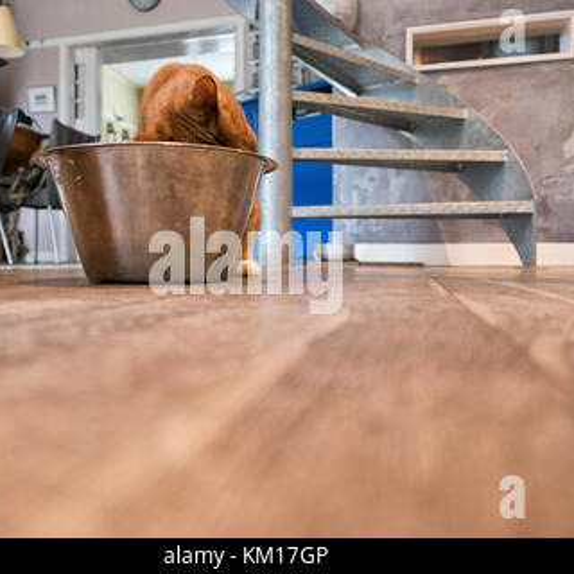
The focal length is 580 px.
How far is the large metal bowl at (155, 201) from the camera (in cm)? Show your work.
Opposite edges: (43, 163), (275, 163)
Physical span ≈ 35.0 cm
Span in pixels = 275 - 43 = 232 px
Distance from the camera = focal length · physical span / span in pixels = 580 · 35.0 / 232 = 87.5 cm
